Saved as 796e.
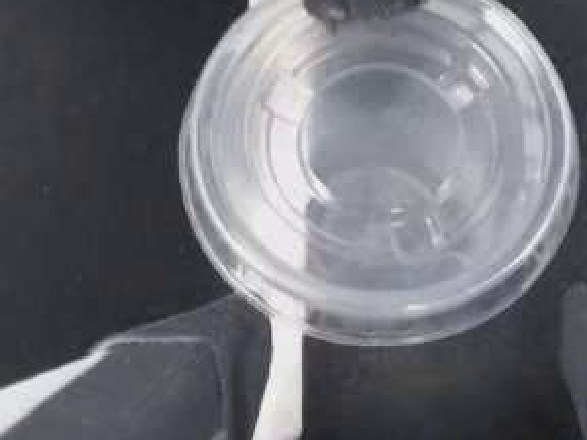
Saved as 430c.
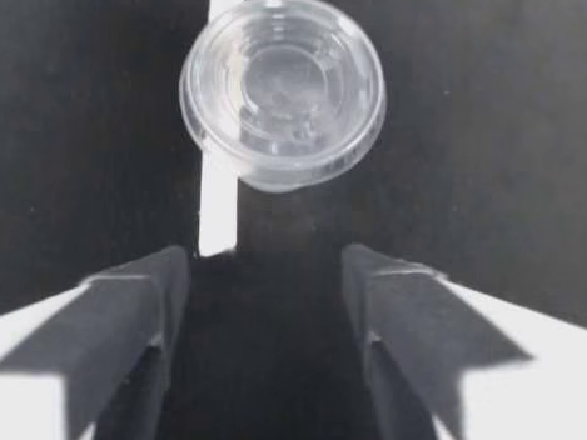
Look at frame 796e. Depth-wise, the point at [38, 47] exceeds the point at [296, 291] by 0.042 m.
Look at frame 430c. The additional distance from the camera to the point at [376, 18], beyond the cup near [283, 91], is 0.037 m.
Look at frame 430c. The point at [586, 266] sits 0.198 m from the camera.
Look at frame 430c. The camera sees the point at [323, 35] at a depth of 0.184 m.
